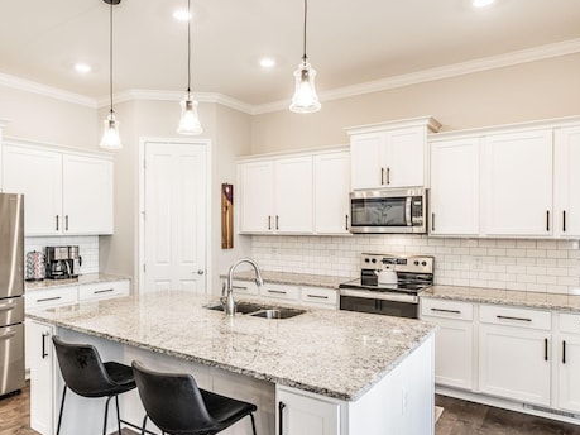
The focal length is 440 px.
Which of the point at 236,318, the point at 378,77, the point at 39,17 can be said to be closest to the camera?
the point at 236,318

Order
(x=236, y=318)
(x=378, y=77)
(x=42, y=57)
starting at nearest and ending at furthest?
(x=236, y=318), (x=42, y=57), (x=378, y=77)

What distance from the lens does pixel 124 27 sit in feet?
10.9

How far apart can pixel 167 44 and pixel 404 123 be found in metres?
2.18

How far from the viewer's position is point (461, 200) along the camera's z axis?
3.94 m

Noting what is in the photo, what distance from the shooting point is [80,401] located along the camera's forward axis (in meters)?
2.75

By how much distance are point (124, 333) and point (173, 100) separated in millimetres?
3284

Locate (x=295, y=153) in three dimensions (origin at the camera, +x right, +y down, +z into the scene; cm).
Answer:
(5, -69, 486)

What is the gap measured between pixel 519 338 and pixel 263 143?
3470 mm

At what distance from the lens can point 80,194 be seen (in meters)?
4.61

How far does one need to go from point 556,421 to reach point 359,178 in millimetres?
2483

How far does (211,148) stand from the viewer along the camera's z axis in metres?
4.99

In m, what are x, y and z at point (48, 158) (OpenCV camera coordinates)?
(-2.44, -0.59, 4.33)

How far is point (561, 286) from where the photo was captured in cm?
378

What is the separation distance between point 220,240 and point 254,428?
3051 millimetres

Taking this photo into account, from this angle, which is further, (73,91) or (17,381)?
(73,91)

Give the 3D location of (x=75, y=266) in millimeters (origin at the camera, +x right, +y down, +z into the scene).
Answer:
(-2367, 537, 4708)

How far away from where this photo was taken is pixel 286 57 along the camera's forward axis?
4014 mm

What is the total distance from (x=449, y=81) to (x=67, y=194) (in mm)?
3968

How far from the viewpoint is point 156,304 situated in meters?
3.06

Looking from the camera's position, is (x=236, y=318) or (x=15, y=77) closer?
(x=236, y=318)

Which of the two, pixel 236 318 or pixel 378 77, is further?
pixel 378 77

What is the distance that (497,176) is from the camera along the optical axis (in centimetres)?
378
